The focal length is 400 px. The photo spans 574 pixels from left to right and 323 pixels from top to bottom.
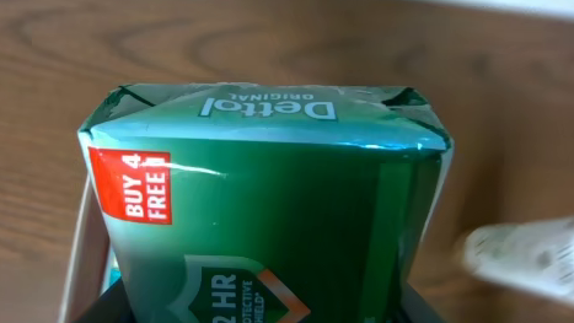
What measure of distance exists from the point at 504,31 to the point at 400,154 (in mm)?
529

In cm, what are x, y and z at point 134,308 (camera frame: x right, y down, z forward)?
(-2.6, 2.5, 6.7)

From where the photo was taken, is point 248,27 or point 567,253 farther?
point 248,27

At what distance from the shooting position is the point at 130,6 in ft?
1.476

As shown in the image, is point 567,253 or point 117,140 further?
point 567,253

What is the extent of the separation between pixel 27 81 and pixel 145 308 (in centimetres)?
45.8

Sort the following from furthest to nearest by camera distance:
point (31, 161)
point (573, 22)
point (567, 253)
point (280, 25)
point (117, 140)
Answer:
point (573, 22) > point (280, 25) > point (31, 161) > point (567, 253) > point (117, 140)

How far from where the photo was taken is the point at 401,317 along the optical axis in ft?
0.235

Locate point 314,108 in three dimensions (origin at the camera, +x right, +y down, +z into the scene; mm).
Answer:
(4, -8, 61)

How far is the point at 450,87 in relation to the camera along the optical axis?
18.57 inches

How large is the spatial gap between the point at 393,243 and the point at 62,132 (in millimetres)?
442

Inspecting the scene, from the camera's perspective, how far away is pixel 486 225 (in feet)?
1.461

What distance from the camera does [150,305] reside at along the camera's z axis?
2.53 inches

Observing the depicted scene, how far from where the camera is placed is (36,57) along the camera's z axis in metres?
0.428

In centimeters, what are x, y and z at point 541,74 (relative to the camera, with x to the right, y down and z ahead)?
(30.3, -10.5, 48.7)

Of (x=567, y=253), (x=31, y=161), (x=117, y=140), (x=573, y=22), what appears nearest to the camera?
(x=117, y=140)

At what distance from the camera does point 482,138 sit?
464 mm

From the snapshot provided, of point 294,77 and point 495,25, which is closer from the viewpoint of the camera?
point 294,77

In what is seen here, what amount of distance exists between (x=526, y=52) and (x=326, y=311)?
1.753 ft

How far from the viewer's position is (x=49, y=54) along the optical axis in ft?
1.409

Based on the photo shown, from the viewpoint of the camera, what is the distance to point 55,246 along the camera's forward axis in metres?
0.394

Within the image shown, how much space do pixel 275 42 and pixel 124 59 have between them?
0.570 feet

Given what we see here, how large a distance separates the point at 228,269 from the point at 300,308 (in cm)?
1.4
